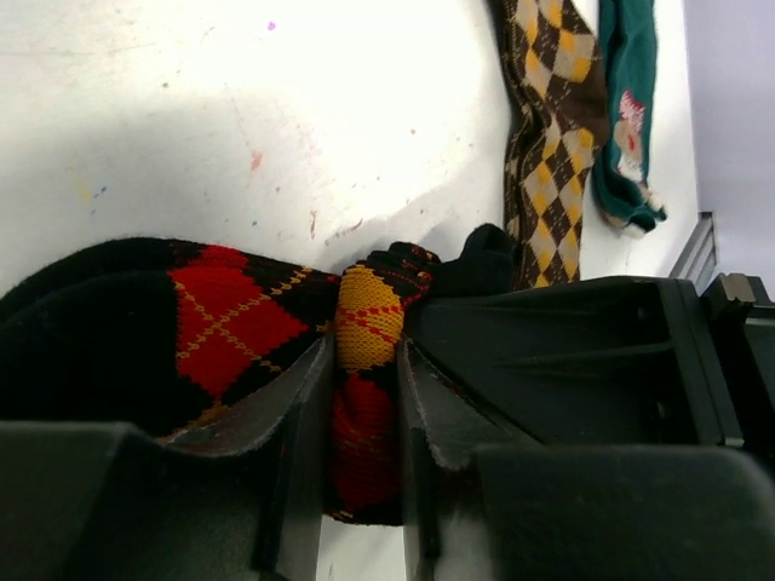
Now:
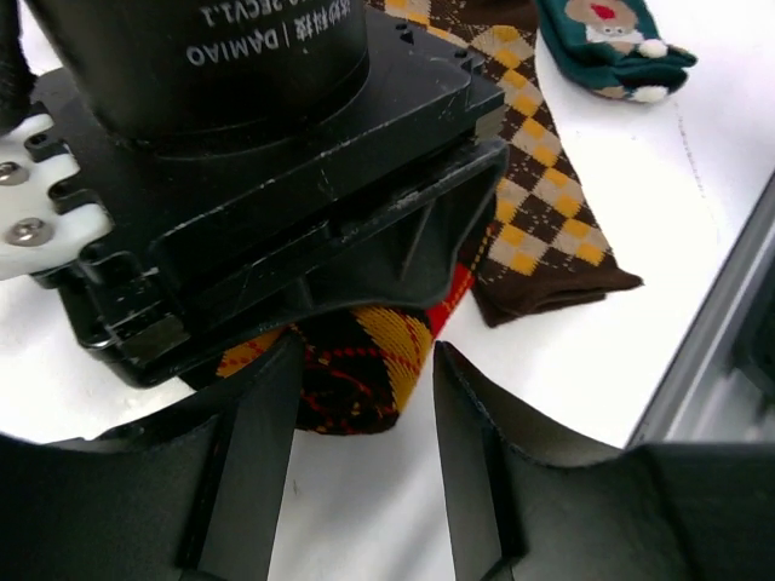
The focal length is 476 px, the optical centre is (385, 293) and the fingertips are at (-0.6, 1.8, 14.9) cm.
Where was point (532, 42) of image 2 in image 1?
[594, 156]
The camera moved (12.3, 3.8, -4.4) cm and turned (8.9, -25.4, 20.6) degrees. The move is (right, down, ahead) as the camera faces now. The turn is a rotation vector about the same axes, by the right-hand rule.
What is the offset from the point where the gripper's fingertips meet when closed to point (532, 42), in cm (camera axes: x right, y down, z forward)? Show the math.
Match in image 1: (594, 156)
Lens distortion: small
Without the rotation = (594, 156) rotated by (-8.9, 25.4, -20.6) degrees = (825, 74)
Disparity in x = 825 − 532 = 293 px
Pixels from centre = 825 − 385 = 440 px
Depth = (focal length × move right − pixels from centre × move ahead) ÷ disparity = (476 × 12.3 − 440 × (-4.4)) ÷ 293 = (5854.8 − (-1936)) ÷ 293 = 7790.8 ÷ 293 = 26.6 cm
Right of the camera ≈ 8.3 cm
Down from the camera ≈ -14.2 cm
Offset = (right, down, depth) − fingertips = (8.3, -14.2, 26.6) − (-0.6, 1.8, 14.9) = (8.9, -16.0, 11.7) cm
Between the fingers? no
